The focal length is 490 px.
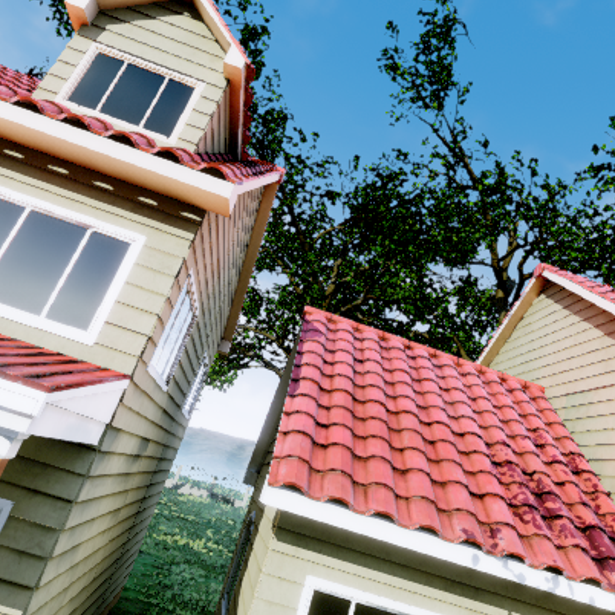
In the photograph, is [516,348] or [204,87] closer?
[204,87]

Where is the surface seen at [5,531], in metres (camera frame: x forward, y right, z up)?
(4.87, -2.82, -2.08)

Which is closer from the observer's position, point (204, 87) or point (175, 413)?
point (204, 87)

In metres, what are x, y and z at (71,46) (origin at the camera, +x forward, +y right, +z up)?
(6.51, -3.15, 3.51)

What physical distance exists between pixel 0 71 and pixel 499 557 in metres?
10.1

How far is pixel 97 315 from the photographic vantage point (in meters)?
5.59

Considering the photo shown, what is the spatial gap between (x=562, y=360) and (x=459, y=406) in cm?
305

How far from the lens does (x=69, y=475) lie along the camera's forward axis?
16.7ft

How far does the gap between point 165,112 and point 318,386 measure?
177 inches

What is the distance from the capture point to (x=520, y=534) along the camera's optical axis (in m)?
6.23

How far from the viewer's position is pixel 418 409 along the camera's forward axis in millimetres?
8055

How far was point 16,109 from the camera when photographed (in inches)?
221

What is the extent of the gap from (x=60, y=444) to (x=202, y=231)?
112 inches

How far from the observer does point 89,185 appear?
600 centimetres

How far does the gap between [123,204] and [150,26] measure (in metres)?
2.84

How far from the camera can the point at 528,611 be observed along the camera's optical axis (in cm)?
619

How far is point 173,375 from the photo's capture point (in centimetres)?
806

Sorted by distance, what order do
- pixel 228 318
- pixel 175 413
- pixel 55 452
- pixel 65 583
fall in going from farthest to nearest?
pixel 228 318
pixel 175 413
pixel 65 583
pixel 55 452

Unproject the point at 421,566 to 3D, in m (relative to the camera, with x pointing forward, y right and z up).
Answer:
(6.15, 1.42, -3.16)

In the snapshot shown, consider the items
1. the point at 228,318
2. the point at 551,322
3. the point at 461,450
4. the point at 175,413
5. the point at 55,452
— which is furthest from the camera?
the point at 228,318

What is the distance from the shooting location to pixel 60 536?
16.3 ft

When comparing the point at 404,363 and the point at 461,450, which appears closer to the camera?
the point at 461,450

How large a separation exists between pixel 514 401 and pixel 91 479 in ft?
24.5
